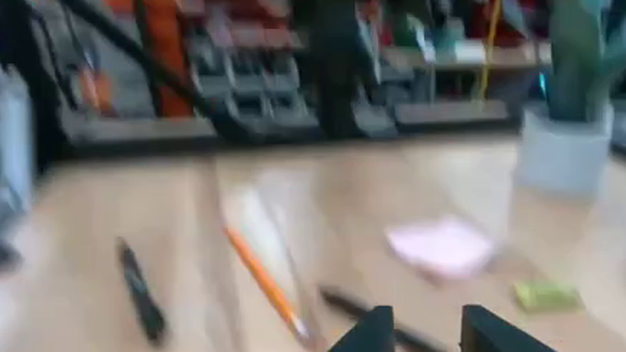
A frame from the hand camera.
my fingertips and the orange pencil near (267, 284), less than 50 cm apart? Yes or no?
yes
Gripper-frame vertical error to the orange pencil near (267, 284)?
down 9.2 cm
